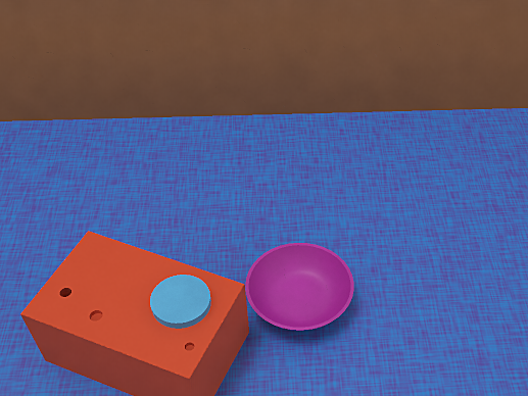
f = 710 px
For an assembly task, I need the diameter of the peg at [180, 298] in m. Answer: 0.048
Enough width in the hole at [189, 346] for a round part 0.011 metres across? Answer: No.
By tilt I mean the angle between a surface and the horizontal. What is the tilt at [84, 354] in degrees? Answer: 90
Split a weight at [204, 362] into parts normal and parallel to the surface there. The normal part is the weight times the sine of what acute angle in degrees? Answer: 1
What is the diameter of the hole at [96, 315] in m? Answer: 0.010
